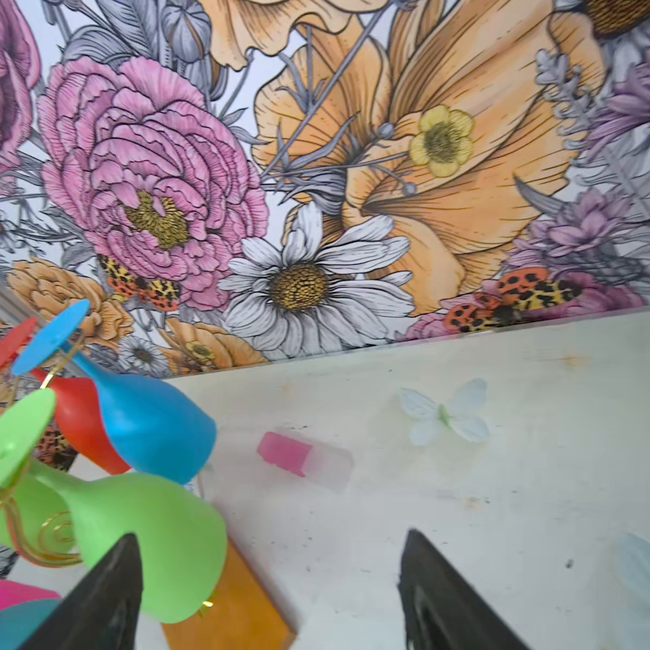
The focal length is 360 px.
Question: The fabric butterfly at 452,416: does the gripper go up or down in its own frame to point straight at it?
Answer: down

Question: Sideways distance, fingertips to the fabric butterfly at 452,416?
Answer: 21.4 centimeters to the right

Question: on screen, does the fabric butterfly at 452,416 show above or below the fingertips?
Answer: above

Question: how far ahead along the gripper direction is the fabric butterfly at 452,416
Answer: 29.2 centimeters

